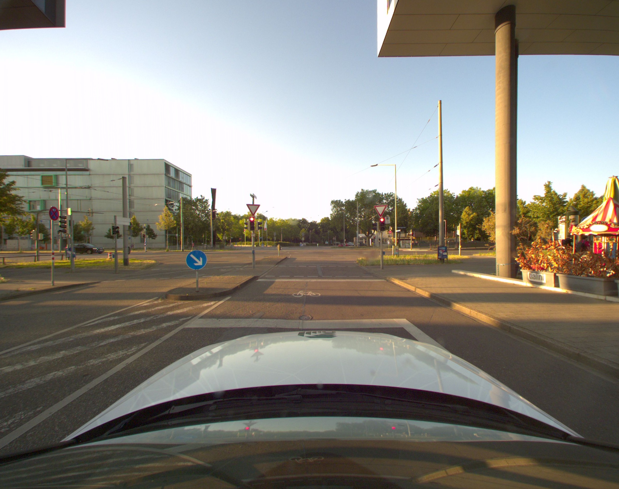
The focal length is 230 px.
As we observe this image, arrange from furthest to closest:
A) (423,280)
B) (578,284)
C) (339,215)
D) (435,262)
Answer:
(339,215) > (435,262) > (423,280) > (578,284)

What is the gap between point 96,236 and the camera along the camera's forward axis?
68.5 m

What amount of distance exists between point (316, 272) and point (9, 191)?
33.3 m

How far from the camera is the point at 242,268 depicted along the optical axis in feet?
47.9

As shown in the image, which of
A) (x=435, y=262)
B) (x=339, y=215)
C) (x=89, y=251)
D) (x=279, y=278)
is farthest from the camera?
(x=339, y=215)

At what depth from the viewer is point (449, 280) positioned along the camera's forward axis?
347 inches

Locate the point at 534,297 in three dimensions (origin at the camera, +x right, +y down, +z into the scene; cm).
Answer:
(560, 136, 587)

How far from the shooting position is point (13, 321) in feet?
16.6

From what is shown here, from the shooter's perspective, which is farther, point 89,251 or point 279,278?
point 89,251

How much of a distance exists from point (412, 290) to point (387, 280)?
204cm

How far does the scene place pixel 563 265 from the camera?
638 cm

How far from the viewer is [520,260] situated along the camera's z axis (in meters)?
7.78

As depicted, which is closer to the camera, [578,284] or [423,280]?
[578,284]

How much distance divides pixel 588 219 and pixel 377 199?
60.7 m

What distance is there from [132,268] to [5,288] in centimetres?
717

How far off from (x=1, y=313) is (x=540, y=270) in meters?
15.4

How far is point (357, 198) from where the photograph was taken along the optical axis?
67.6 meters

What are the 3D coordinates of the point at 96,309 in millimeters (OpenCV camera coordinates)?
(-5551, 1665, 5914)

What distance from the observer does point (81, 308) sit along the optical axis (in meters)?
6.03

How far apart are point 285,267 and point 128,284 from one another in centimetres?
792

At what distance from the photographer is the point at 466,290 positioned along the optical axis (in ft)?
22.7

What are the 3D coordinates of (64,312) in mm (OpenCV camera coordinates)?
(-6141, 1681, 5706)

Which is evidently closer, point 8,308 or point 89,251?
point 8,308
